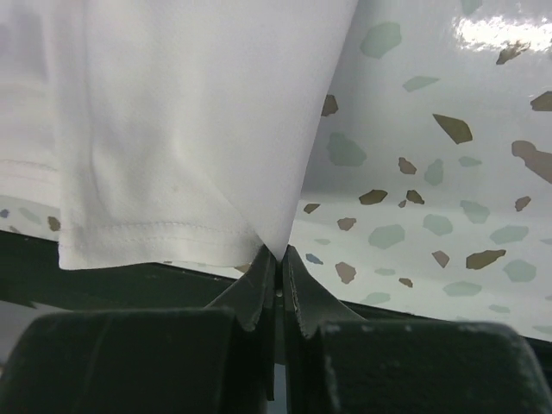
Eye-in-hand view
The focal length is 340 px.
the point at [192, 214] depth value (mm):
153
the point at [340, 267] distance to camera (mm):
206
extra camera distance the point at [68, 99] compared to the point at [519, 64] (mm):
28
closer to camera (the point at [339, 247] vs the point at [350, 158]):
point at [350, 158]
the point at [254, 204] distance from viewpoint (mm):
141
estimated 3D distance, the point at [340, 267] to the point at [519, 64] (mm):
133
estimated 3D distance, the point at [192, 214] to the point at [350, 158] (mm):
75
